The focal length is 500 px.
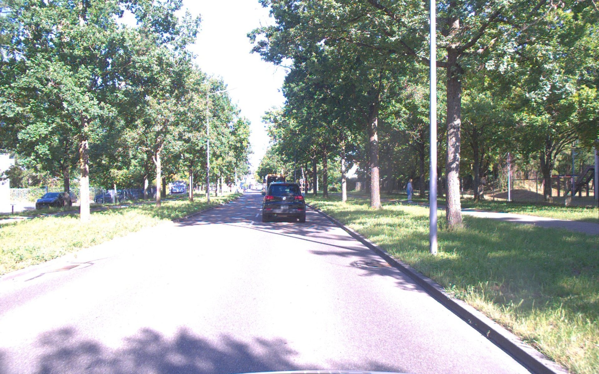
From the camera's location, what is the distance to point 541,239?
11844mm

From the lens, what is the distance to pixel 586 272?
8.00m

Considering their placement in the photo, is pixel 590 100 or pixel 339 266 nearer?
pixel 339 266

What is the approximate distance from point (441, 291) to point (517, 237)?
19.4ft

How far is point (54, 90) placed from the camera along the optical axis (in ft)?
54.6

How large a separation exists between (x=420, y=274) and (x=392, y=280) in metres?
0.49

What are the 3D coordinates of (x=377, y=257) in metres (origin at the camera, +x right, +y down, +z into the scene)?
(1.62, 1.55, 11.09)

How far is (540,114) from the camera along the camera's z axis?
26.1m

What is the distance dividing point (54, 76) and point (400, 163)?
5645 cm

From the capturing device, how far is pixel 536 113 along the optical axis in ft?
85.9

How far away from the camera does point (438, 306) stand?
259 inches

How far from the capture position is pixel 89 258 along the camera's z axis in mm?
11510

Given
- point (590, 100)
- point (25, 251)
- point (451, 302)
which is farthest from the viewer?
point (590, 100)

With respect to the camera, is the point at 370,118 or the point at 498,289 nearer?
the point at 498,289

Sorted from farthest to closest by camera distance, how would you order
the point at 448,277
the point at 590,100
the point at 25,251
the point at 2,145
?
the point at 2,145 > the point at 590,100 > the point at 25,251 > the point at 448,277

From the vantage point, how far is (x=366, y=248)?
41.4 ft

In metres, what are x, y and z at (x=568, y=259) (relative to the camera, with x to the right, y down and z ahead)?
(4.82, 1.31, 9.17)

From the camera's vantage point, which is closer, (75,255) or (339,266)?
(339,266)

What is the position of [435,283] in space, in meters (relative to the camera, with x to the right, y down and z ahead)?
(1.98, 1.43, 7.62)

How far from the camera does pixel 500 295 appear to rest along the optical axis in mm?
6540

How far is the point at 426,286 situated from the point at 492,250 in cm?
289

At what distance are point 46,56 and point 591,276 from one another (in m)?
18.6

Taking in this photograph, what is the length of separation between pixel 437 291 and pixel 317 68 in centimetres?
1262
